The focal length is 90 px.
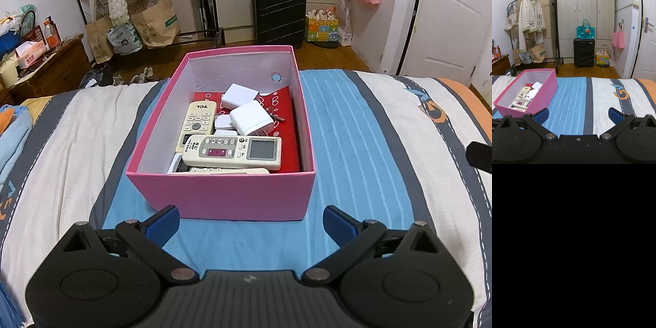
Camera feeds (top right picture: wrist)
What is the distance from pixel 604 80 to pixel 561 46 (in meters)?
1.390

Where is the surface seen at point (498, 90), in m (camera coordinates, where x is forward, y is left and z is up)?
(0.517, 0.556, -0.053)

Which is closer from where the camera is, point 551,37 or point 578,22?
point 578,22

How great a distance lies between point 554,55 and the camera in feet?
6.276

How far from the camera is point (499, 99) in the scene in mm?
319

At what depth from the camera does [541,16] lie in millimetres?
1308

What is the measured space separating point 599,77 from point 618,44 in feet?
2.030

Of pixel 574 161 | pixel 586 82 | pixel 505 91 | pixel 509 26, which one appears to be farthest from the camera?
pixel 509 26

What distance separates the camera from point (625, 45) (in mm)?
1170

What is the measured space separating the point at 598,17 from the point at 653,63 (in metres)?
1.239

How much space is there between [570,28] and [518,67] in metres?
1.330

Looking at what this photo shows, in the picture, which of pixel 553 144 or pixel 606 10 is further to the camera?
pixel 606 10

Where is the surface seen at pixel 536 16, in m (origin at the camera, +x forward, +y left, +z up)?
(1.194, 0.638, 1.105)

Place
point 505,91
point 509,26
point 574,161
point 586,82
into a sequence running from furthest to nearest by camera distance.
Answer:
1. point 509,26
2. point 586,82
3. point 505,91
4. point 574,161

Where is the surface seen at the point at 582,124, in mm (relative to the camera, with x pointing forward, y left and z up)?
(300, -30, -148)

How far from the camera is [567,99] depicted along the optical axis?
16.63 inches

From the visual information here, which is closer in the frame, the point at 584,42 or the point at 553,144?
the point at 553,144

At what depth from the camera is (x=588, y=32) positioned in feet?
4.485

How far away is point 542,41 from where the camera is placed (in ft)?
5.256

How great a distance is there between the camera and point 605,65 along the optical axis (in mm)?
1786

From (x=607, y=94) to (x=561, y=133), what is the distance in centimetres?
27.7

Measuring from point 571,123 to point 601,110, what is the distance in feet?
0.423

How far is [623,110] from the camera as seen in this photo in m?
0.339
